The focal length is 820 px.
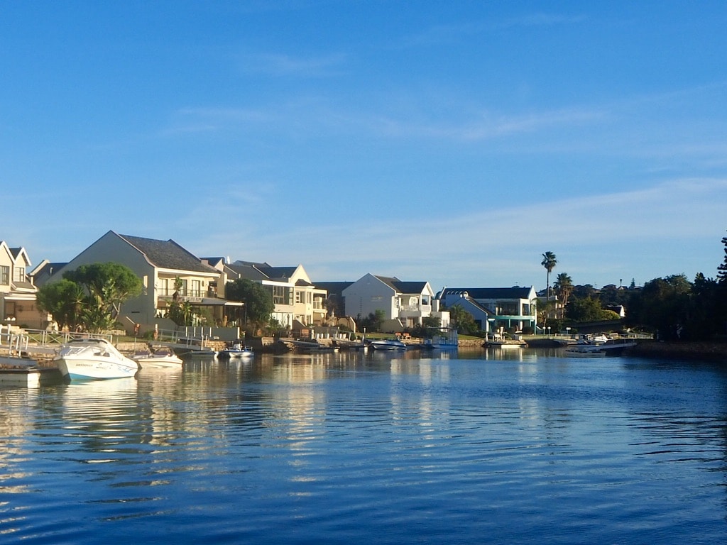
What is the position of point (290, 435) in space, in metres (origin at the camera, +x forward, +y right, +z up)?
(24.64, -2.21, -4.90)

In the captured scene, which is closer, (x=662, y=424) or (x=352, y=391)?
(x=662, y=424)

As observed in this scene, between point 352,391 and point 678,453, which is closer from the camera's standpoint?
point 678,453

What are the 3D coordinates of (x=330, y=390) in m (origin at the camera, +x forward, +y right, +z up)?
(40.44, -1.63, -5.84)

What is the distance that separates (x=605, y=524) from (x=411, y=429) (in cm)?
1209

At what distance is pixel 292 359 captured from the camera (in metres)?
72.0

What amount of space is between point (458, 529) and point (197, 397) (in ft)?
77.8

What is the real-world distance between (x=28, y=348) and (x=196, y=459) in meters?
31.9

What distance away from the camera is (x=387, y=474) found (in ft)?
61.6

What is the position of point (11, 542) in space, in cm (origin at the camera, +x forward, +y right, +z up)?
(1301, -559, -429)

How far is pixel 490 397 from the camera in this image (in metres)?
38.8

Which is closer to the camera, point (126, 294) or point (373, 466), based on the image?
point (373, 466)

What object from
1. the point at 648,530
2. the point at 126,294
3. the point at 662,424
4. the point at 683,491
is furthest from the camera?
the point at 126,294

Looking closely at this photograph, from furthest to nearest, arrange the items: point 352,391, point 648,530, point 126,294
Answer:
point 126,294 > point 352,391 > point 648,530

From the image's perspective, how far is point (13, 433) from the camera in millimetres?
24062

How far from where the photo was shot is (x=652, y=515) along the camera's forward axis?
15.5 m

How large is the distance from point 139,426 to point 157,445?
157 inches

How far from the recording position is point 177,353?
7131 cm

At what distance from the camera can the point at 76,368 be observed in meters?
42.1

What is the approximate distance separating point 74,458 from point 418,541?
10322mm

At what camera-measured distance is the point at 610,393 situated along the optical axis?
42.7 metres

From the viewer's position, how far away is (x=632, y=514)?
51.0ft

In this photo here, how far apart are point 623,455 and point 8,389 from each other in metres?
28.0
